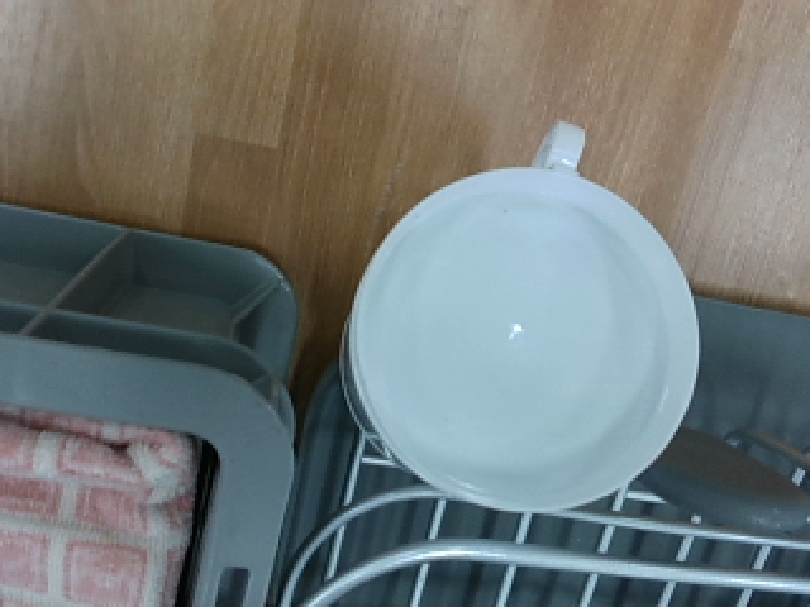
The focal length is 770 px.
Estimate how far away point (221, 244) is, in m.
0.259
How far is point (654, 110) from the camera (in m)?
0.277
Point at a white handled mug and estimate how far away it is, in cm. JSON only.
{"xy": [520, 357], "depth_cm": 15.5}
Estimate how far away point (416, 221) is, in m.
0.151
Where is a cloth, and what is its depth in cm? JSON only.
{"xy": [107, 466], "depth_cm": 16.0}
